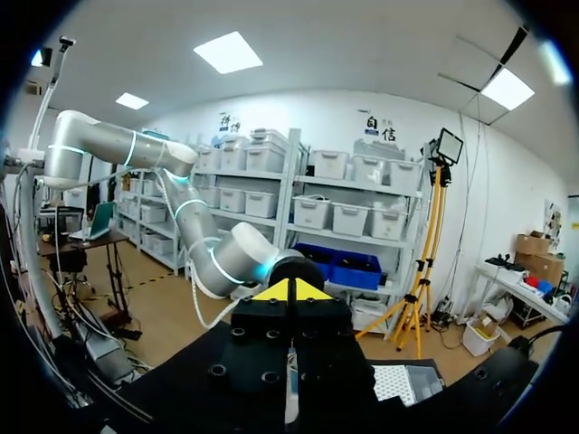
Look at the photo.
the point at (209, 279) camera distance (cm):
33.9
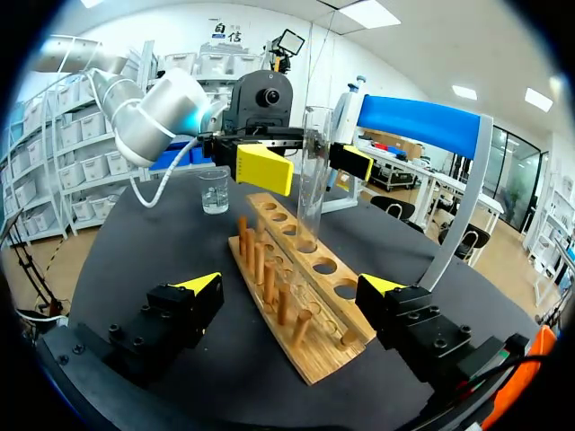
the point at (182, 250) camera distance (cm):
27.1
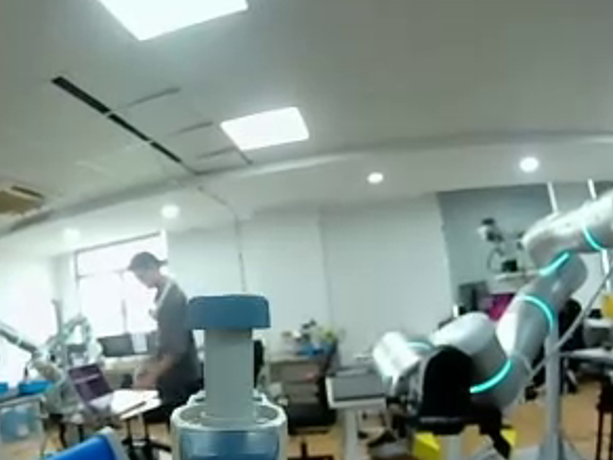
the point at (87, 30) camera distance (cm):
192.5
